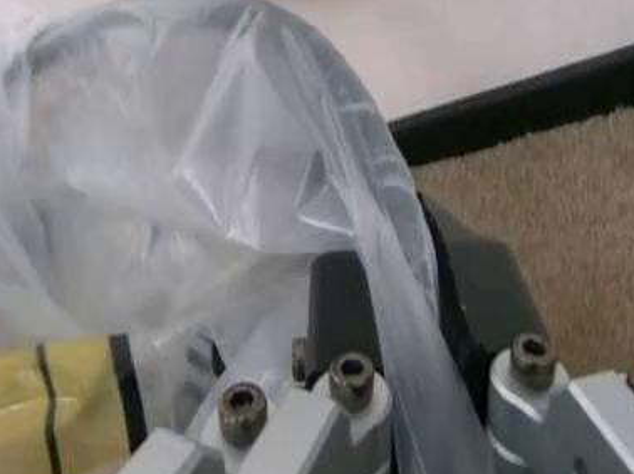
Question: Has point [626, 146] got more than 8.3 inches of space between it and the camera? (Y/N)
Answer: Y

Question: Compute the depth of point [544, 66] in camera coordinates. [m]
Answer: 0.455

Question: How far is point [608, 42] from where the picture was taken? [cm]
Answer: 43.0

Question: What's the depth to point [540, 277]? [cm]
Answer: 44.6

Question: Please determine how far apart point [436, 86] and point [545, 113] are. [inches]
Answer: 3.9

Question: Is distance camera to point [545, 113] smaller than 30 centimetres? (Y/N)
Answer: N

